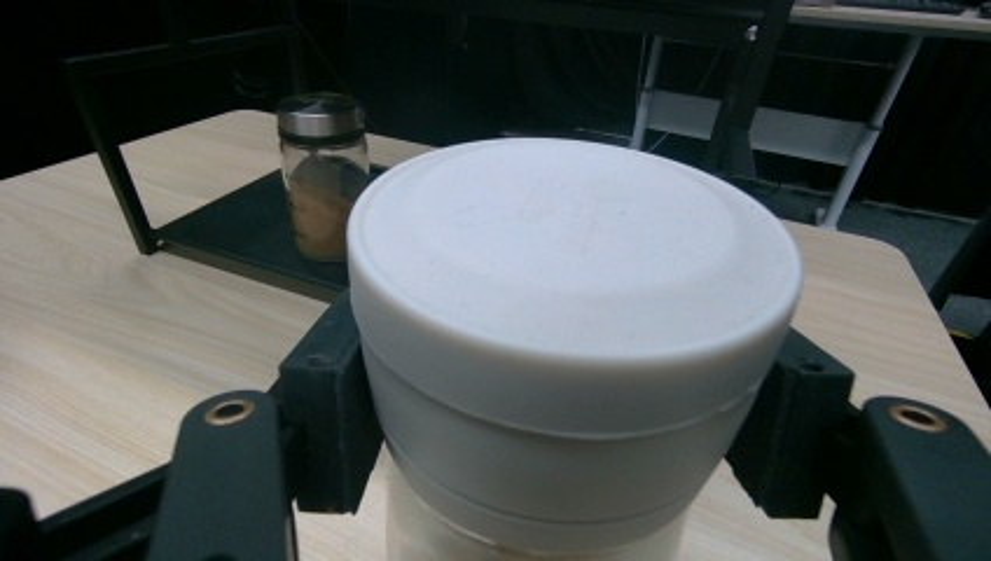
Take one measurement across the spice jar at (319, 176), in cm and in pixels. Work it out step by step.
Physical span ≈ 6.1 cm
Edges: (285, 180), (368, 172)
Span in pixels = √((368 - 285)² + (180 - 172)²) = 83 px
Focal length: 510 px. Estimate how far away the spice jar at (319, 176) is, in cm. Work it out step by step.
Depth = focal length · physical span / span in pixels = 510 · 6.1 / 83 = 37.5 cm
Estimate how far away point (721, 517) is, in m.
0.252
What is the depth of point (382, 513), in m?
0.242
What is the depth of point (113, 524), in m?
0.060
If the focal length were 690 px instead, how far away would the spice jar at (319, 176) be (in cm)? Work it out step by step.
Depth = focal length · physical span / span in pixels = 690 · 6.1 / 83 = 50.7 cm
